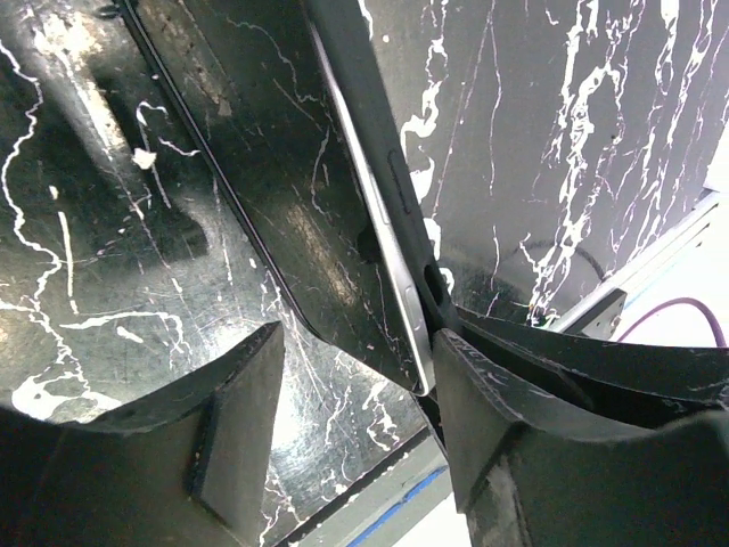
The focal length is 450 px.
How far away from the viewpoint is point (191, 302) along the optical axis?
0.170 meters

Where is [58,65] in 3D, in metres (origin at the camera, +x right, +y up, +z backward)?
(-0.081, 0.056, -0.115)

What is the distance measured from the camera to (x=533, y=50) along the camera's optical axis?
0.724 feet

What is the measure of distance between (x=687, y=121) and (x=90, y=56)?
43.8 cm

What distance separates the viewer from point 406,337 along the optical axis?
0.138 metres

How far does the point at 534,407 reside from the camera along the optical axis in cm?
8.1

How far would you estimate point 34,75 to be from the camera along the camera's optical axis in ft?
0.371

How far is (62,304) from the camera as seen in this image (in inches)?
5.59

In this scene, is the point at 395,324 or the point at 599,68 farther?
the point at 599,68

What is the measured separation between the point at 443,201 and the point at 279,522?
0.220m

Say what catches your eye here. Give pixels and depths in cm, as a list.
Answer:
- phone (393,244): 11.4 cm

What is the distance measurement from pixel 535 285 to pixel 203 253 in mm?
260

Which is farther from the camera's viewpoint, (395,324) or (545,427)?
(395,324)

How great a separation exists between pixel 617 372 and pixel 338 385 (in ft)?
0.502

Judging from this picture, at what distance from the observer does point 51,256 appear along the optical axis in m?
0.134

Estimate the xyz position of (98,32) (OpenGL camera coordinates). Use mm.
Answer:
(-71, 65, -117)

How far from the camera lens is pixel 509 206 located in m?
0.271

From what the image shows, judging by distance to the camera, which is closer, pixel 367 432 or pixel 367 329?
pixel 367 329
